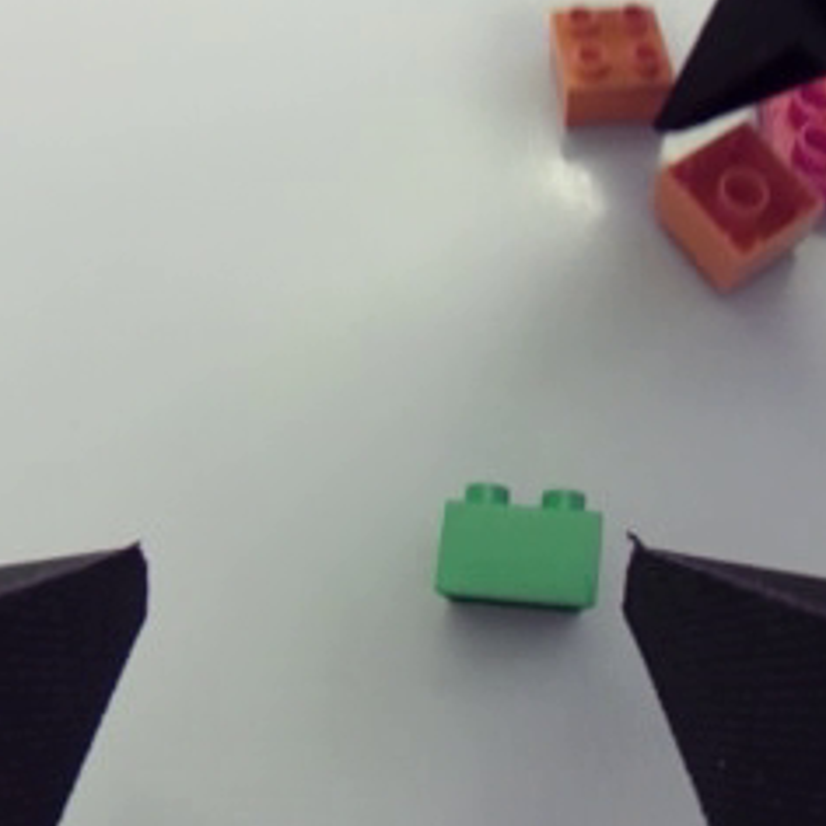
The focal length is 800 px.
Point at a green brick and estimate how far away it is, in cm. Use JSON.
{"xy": [526, 547], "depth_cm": 14.9}
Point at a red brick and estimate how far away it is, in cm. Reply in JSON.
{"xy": [824, 134], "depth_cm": 19.4}
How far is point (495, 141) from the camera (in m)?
0.22
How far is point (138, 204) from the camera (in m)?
0.23
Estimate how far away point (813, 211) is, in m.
0.17
